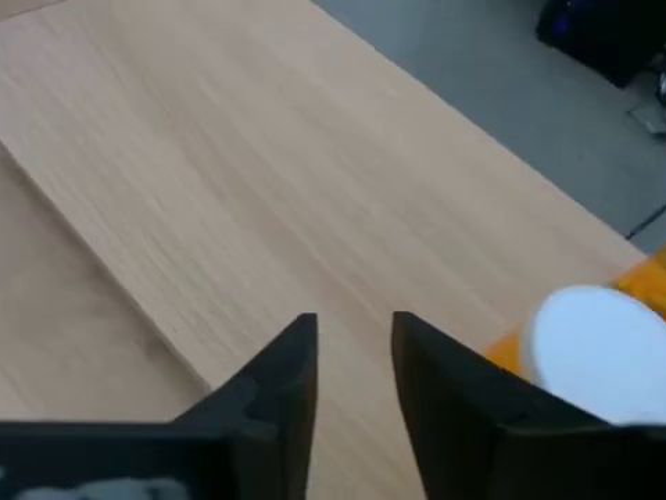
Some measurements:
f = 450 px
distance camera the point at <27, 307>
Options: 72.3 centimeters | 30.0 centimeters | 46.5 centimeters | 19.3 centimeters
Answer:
19.3 centimeters
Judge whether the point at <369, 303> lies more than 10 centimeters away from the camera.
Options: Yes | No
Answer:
Yes
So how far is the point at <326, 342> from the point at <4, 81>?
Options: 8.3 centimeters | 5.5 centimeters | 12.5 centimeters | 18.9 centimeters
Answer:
18.9 centimeters
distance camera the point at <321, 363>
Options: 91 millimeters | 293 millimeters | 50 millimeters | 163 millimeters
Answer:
163 millimeters
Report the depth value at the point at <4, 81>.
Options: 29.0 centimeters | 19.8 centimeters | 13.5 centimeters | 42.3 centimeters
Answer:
19.8 centimeters
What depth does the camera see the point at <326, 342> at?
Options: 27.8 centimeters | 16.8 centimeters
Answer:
16.8 centimeters
